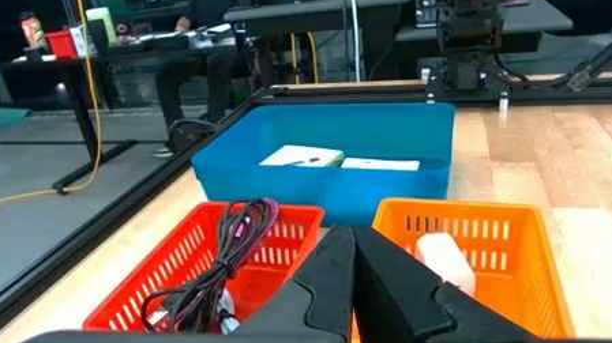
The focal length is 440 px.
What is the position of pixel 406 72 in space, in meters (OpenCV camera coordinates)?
(0.242, -0.237, 1.061)

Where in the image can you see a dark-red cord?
[243, 237]

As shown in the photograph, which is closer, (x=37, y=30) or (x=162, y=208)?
(x=162, y=208)

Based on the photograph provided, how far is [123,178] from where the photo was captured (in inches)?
107.57

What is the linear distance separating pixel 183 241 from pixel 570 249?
313 millimetres

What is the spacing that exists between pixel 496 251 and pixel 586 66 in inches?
17.79

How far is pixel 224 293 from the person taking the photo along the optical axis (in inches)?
12.84

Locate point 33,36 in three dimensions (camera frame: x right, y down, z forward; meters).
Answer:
(-1.574, -0.783, 2.497)

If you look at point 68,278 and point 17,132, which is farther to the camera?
point 17,132

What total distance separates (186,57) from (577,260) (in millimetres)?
2012

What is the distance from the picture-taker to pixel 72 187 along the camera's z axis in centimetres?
270.8

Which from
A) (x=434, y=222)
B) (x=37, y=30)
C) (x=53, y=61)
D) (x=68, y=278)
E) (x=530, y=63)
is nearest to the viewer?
(x=434, y=222)

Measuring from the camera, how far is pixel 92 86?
7.591 feet

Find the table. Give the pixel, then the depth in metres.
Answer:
(329, 18), 1.031 metres

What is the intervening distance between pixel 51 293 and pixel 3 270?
1.959 meters

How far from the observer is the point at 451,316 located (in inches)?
2.47

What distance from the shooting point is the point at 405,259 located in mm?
84

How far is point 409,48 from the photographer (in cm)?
102.0

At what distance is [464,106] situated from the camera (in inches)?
27.54
